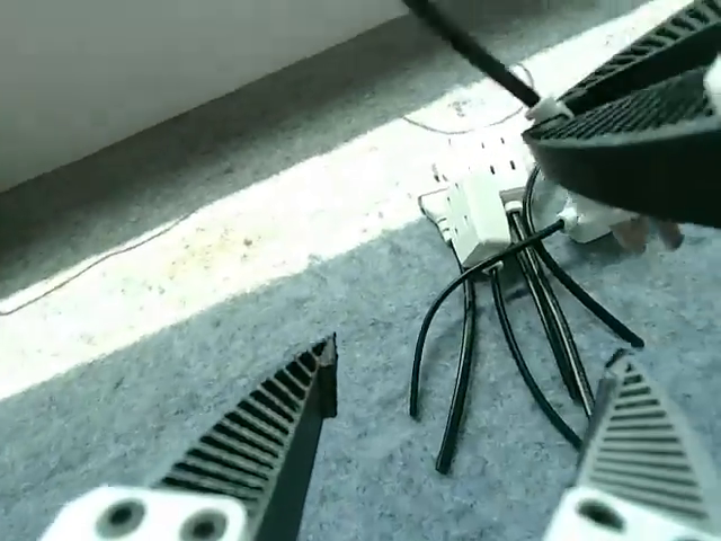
depth reading for the spot at column 53, row 34	37.9cm
the spot at column 534, row 58 → the spot at column 119, row 315 length	34.0cm
the spot at column 713, row 367 range from camera	21.9cm
range to the spot at column 582, row 222	25.6cm
camera-to-spot at column 691, row 469 distance	7.9cm
